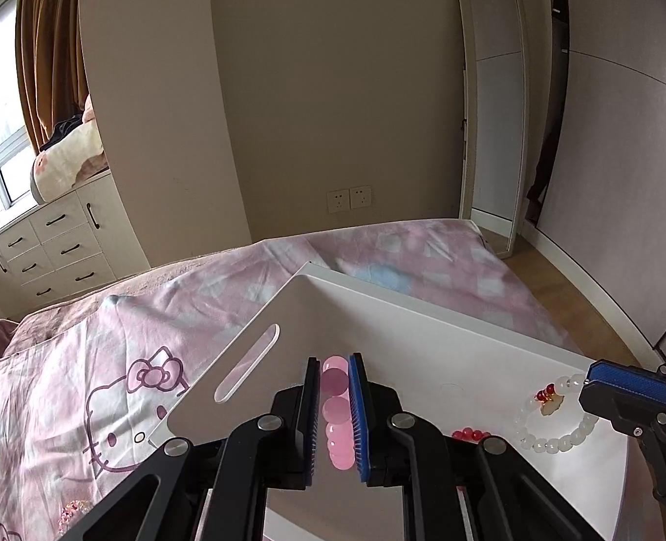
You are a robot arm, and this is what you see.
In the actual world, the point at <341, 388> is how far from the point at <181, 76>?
835mm

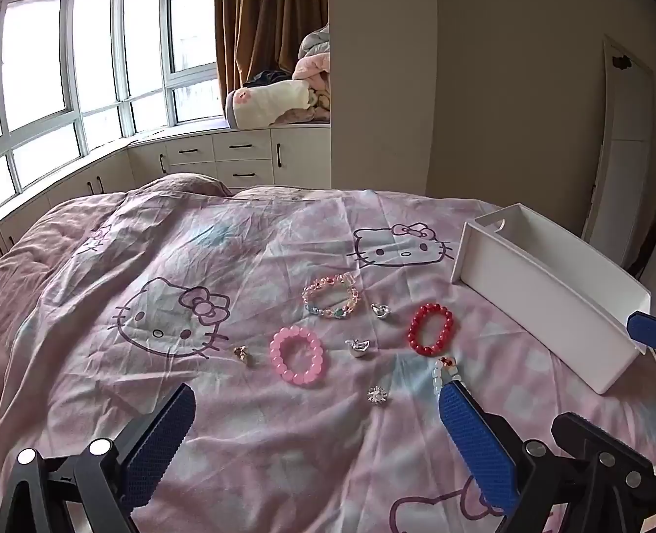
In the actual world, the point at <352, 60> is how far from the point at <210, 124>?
1103mm

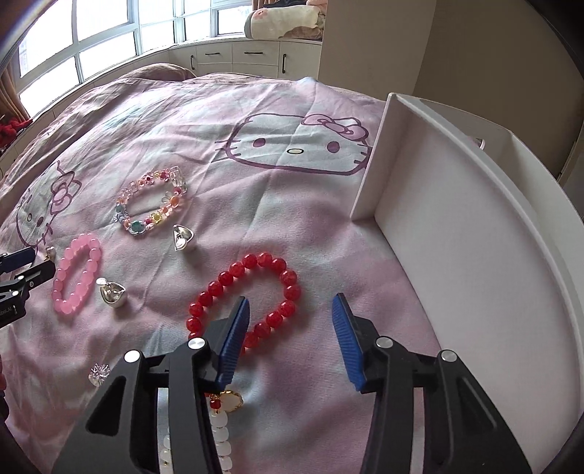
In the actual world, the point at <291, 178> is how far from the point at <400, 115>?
105mm

